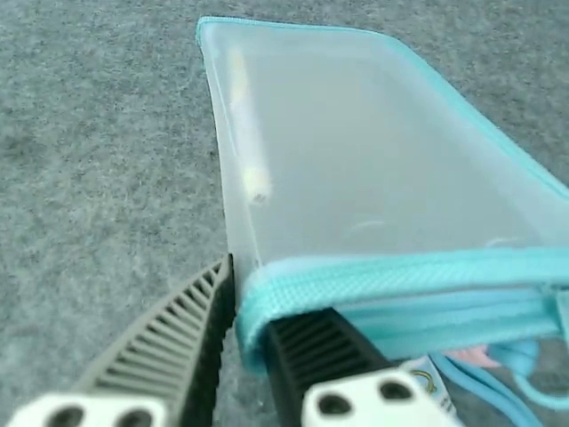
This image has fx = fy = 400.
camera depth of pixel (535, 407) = 161 millimetres.
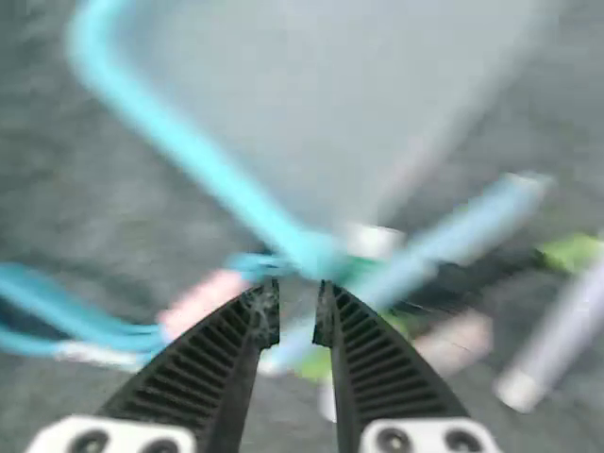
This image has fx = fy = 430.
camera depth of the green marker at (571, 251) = 184 millimetres.
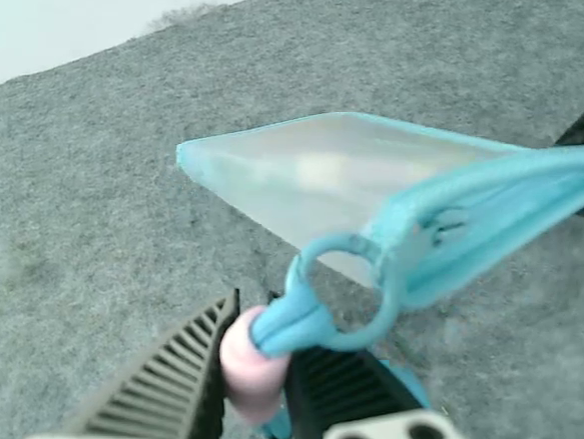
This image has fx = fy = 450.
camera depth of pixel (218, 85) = 327 millimetres.
